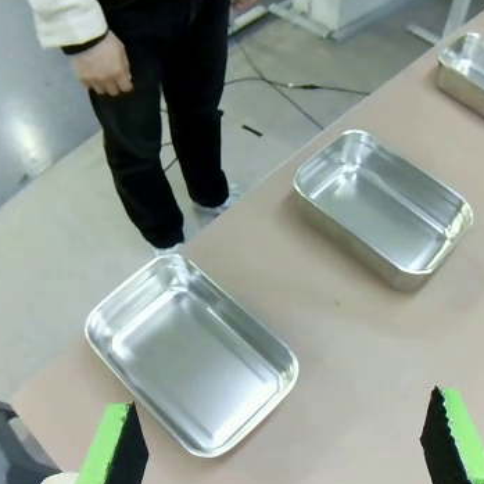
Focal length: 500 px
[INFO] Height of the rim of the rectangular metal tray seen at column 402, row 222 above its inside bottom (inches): 2.0 inches
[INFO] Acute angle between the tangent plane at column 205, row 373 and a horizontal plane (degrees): 2 degrees
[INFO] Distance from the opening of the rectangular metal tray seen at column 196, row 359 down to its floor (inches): 1.9 inches
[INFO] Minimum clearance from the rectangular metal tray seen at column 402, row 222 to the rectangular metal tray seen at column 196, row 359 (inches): 4.9 inches
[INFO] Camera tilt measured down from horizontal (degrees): 58 degrees
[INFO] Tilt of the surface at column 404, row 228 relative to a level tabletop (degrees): 2 degrees
